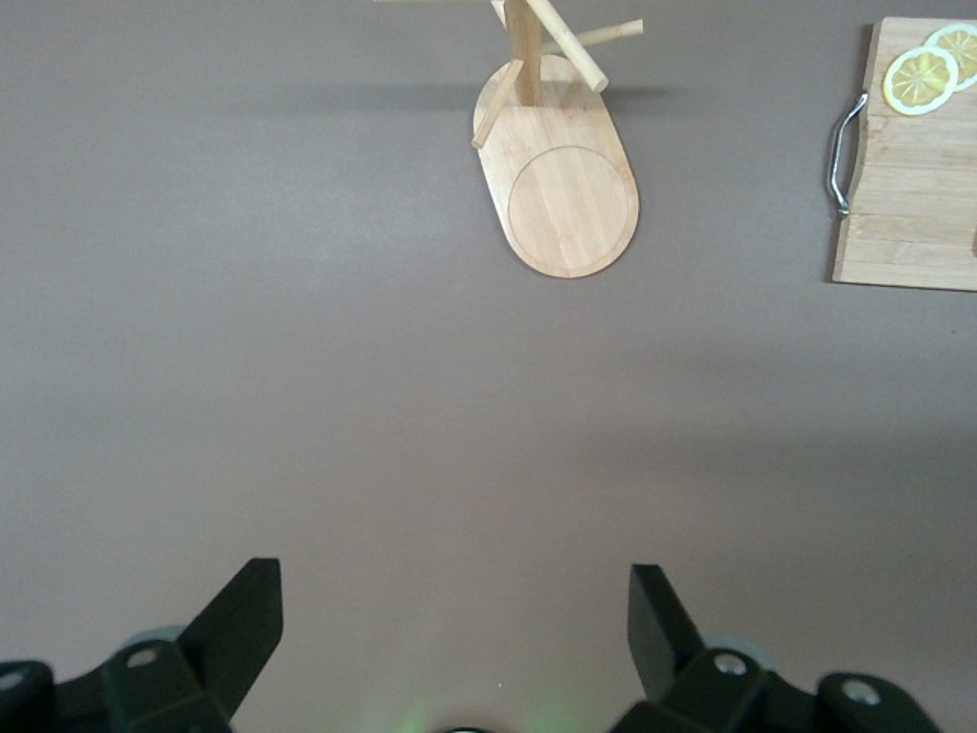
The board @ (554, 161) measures 13 cm across.
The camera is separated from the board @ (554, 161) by 58 cm.
